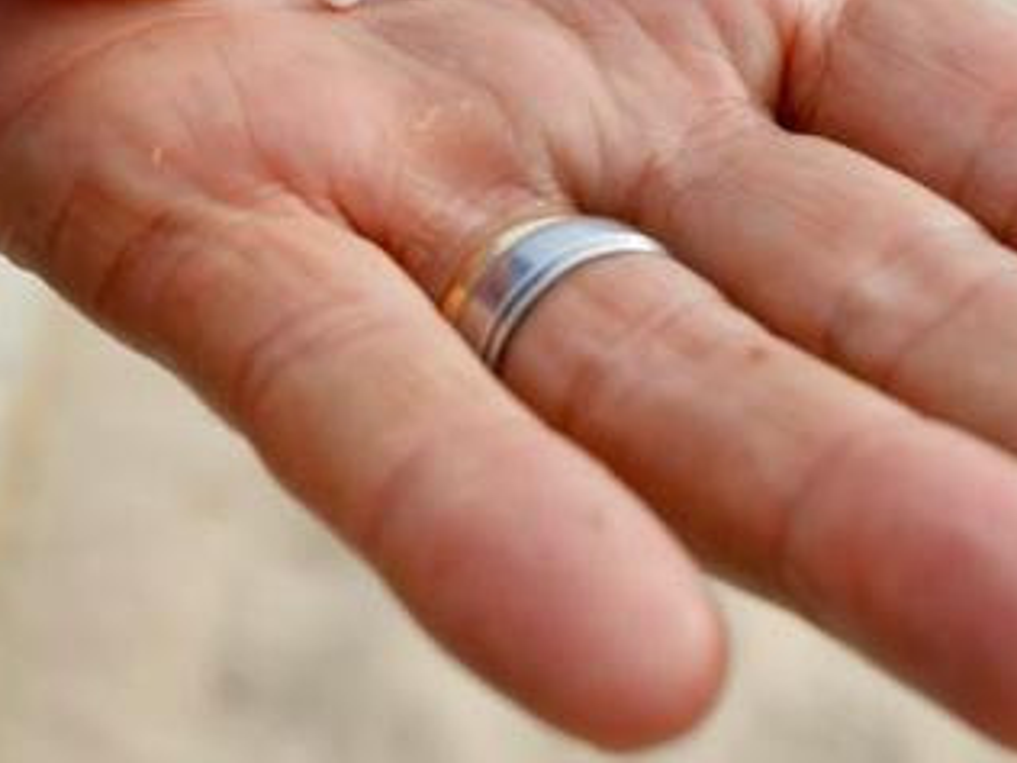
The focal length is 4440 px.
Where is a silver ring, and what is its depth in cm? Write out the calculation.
Position in the image: (529, 275)
Edges: (448, 323), (622, 223)
Size in the image = sqrt((622 - 448)**2 + (323 - 223)**2) = 201 px
True size ~ 2.1 cm
Depth = focal length * true size / size in the image = 4440 * 2.1 / 201 = 46.4 cm
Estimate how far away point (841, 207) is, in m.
0.471
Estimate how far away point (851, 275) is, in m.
0.462
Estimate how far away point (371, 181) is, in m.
0.480
